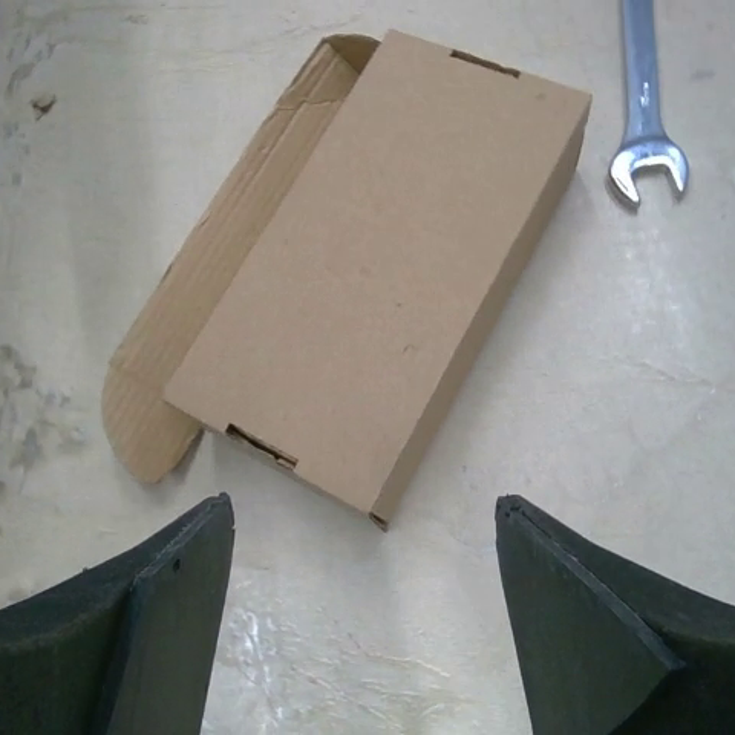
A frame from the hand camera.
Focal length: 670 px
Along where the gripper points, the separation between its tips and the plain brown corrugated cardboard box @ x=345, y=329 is 96mm.
